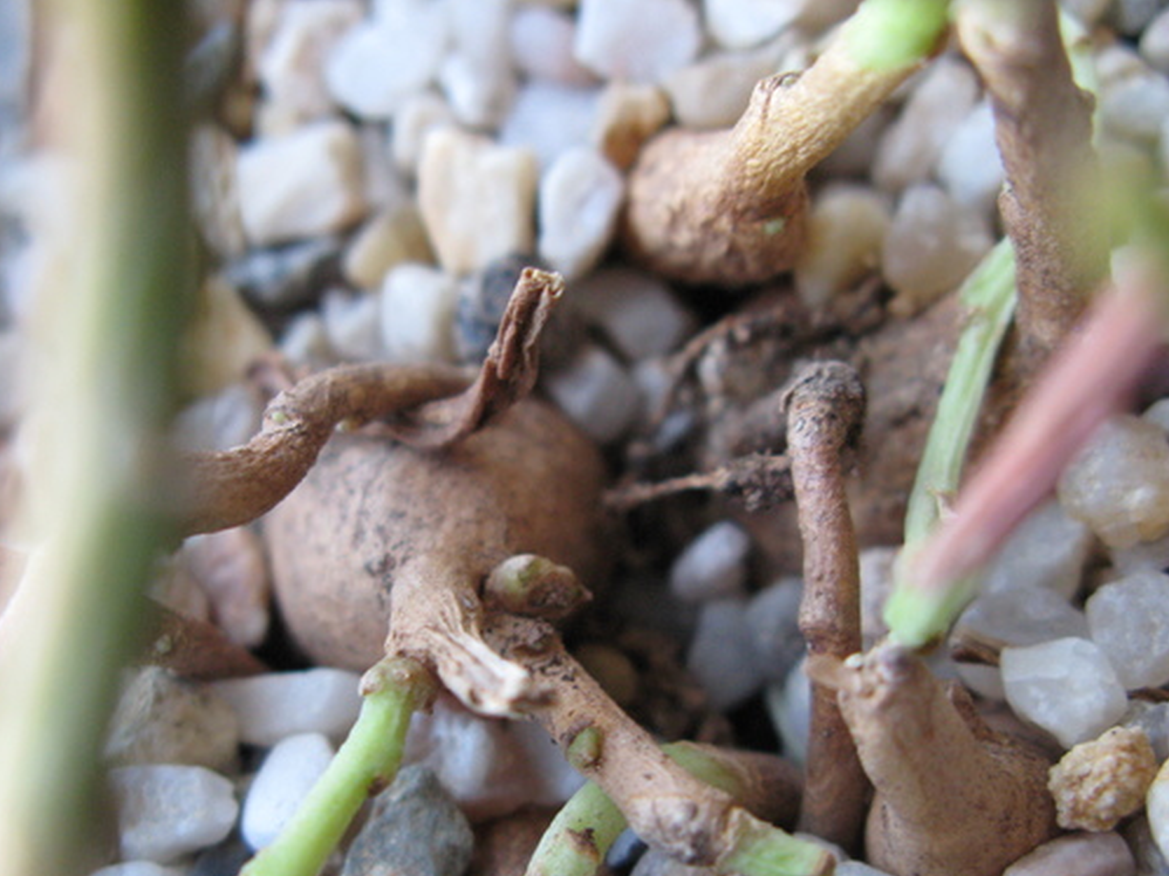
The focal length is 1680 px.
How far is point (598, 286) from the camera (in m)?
0.10
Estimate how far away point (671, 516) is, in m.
0.10
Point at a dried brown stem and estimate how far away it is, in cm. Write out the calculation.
Location: (828, 589)
Opposite edges: (823, 364), (837, 842)
Size in the image = √((837 - 823)² + (842 - 364)²) = 478 px
Actual size ≈ 2.3 cm
Distance = focal length · actual size / size in the image = 1680 · 2.3 / 478 = 8.1 cm
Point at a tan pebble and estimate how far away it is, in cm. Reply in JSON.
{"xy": [1104, 778], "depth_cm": 7.7}
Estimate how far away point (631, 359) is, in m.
0.11
